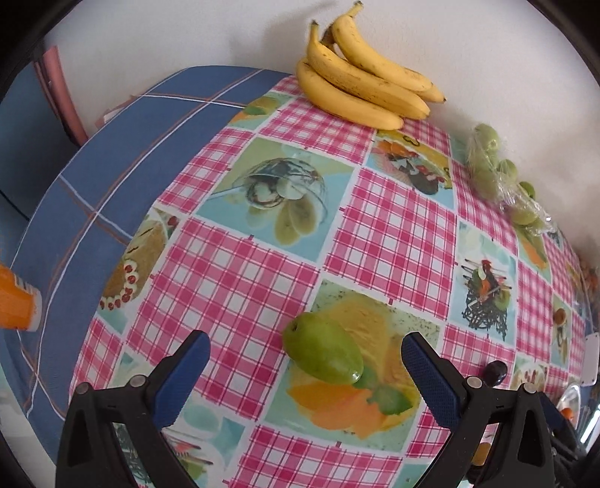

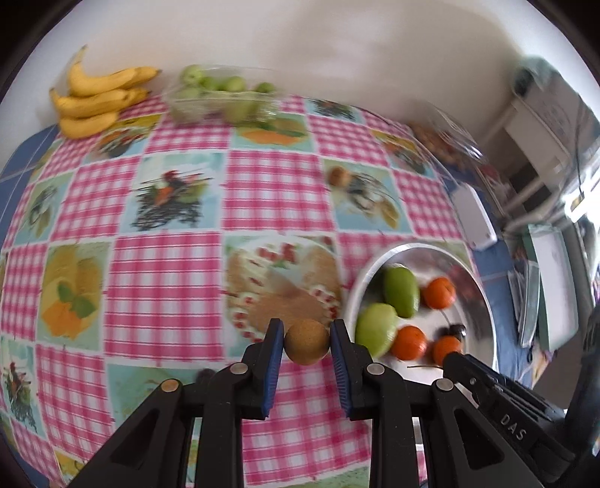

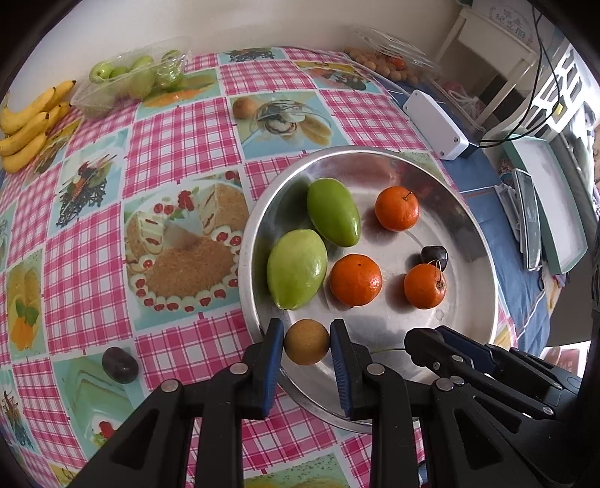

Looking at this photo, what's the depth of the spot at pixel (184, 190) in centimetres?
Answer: 17 cm
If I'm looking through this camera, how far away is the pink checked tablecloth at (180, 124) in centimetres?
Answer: 20 cm
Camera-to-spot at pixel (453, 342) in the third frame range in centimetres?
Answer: 13 cm
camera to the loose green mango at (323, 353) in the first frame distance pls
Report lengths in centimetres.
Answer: 12 cm
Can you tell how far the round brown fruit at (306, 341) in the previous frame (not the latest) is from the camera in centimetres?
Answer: 11 cm
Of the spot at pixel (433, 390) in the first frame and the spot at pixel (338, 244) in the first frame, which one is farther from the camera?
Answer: The spot at pixel (338, 244) in the first frame
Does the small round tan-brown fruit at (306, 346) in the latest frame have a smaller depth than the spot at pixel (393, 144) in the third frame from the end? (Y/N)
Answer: Y
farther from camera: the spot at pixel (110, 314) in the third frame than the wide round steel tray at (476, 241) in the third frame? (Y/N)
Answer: N
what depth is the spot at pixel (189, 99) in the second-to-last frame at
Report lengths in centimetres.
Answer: 22 cm
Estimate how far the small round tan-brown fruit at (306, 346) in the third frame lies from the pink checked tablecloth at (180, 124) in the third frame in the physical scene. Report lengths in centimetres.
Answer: 26 cm
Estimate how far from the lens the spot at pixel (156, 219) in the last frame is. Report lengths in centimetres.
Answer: 16 cm
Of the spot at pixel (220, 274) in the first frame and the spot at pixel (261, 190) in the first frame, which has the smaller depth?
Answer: The spot at pixel (220, 274) in the first frame
